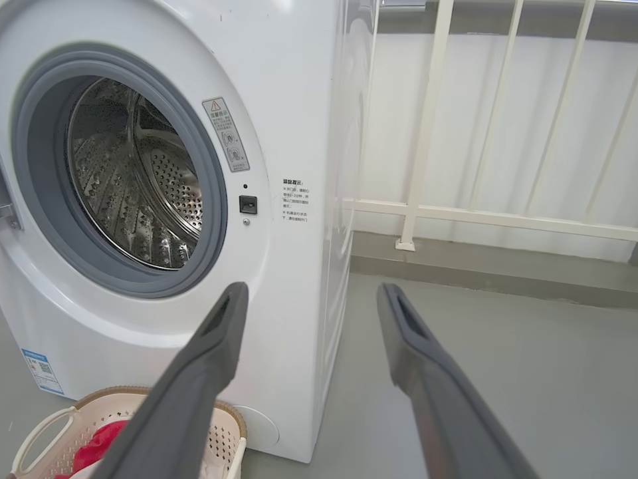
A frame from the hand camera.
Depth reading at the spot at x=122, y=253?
Around 55.8 cm.
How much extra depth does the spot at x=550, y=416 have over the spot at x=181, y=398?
Around 60.0 cm.
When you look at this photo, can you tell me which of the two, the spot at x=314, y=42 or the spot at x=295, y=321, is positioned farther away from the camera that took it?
The spot at x=295, y=321.
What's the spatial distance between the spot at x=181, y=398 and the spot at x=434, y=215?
Around 117.9 cm.
